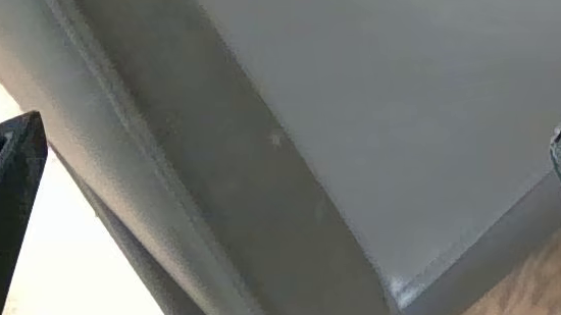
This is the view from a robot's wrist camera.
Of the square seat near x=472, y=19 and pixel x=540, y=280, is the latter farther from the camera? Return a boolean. True
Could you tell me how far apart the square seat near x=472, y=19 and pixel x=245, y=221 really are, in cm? Close to 21.7 centimetres.
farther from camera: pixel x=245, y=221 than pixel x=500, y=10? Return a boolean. False
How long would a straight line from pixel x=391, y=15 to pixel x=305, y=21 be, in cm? About 5.4 centimetres.
